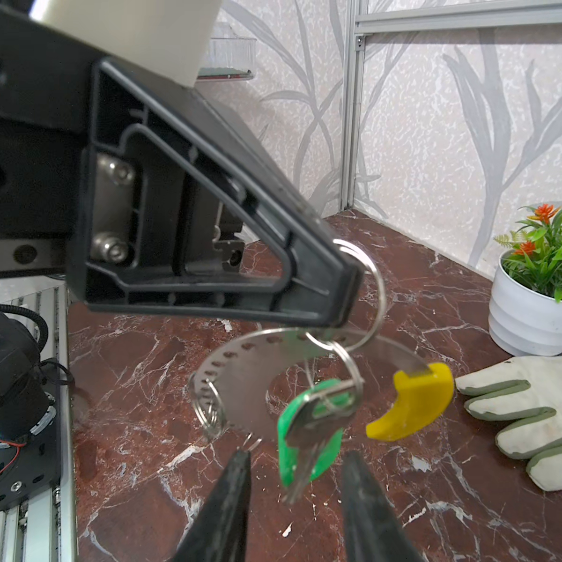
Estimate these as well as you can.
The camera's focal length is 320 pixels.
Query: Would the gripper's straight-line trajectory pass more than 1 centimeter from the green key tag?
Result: Yes.
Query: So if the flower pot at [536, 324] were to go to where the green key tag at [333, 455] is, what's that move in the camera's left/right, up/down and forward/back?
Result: Left by 30.1 centimeters, down by 0.9 centimeters, back by 29.3 centimeters.
